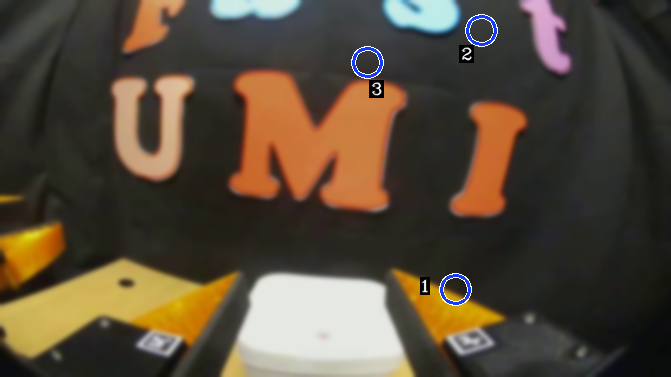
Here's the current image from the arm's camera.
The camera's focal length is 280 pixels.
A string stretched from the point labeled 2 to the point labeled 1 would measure 29.5 in.
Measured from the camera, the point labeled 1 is 25.0 in away.
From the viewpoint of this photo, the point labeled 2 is 18.5 in away.
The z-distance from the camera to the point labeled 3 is 20.0 in.
